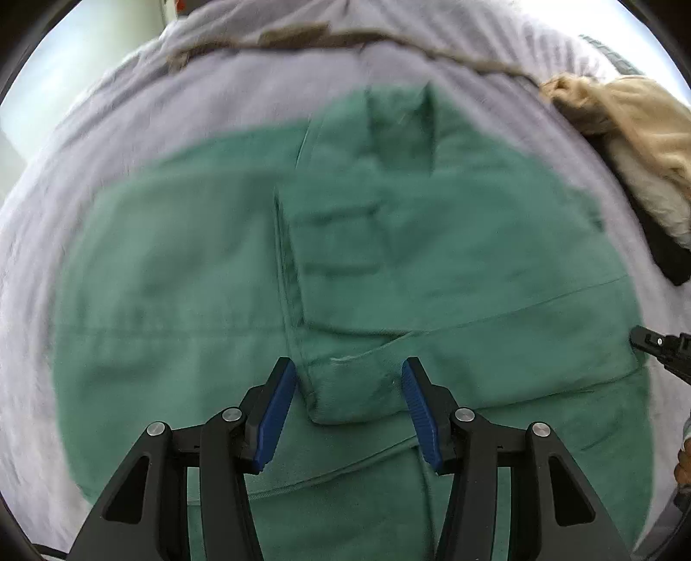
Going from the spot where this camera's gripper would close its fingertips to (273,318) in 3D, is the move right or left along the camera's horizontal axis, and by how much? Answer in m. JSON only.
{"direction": "left", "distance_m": 0.036}

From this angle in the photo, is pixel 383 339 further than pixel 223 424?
Yes

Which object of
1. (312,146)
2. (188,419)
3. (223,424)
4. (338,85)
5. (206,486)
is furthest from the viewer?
(338,85)

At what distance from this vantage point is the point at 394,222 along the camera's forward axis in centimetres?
15.6

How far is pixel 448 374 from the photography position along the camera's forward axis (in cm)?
13.1

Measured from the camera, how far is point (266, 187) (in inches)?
5.69

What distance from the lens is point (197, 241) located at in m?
0.13

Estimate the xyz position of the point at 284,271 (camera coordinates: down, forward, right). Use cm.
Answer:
(-1.2, 13.6, -3.3)

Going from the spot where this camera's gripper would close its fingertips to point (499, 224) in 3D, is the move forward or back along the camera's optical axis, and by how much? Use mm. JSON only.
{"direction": "forward", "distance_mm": 33}

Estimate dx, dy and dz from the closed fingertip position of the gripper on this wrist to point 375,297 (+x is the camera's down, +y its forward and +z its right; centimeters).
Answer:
(-3.2, 1.0, 1.5)

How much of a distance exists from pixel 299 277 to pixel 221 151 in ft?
0.35

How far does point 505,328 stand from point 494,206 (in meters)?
0.09

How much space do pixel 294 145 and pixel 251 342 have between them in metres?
0.13

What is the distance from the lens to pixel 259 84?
214 millimetres

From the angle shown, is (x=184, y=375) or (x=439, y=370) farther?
(x=439, y=370)

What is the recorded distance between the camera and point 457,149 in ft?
0.62

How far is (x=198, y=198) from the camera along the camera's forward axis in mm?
132

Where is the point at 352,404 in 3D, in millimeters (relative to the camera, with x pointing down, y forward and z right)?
(52, 117, 2)

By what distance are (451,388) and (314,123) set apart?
19.8 cm

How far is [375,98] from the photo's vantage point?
0.19 meters

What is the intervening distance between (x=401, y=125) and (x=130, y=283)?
0.757 feet

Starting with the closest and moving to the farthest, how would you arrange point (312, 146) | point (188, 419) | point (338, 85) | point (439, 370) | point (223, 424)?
point (223, 424)
point (188, 419)
point (439, 370)
point (312, 146)
point (338, 85)

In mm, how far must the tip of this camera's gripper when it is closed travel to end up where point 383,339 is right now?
22

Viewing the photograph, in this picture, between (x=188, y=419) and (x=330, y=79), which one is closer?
(x=188, y=419)

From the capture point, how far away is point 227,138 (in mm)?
153

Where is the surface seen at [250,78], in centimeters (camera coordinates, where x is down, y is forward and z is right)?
(-25.1, 22.0, -11.3)

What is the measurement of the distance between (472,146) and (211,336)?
0.24m
